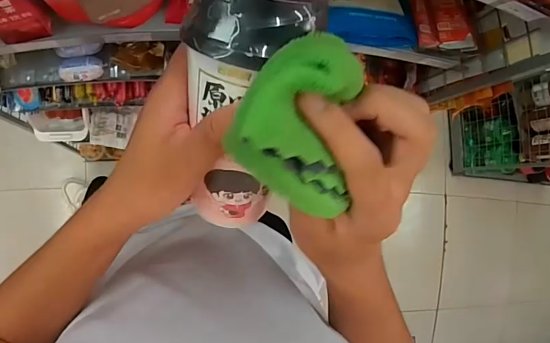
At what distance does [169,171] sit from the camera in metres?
0.238

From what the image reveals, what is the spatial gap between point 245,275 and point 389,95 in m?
0.226

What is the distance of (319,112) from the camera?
18.8cm

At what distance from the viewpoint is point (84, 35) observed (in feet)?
1.424

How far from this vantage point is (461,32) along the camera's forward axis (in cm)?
50.9

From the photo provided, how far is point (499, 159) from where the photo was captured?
1390mm

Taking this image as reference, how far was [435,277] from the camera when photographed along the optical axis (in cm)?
172.4

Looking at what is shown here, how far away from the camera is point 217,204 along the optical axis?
271mm

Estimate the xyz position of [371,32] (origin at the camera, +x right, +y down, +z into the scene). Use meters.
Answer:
(0.128, -0.174, 0.499)

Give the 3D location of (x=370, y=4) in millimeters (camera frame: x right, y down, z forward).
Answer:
(132, -211, 494)

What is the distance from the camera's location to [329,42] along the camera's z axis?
0.618 ft

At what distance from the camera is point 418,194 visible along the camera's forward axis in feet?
5.824

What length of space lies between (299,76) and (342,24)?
0.349 metres

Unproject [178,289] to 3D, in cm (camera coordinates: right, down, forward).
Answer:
(-7.8, 9.7, 32.5)

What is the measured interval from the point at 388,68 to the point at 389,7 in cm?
16.3
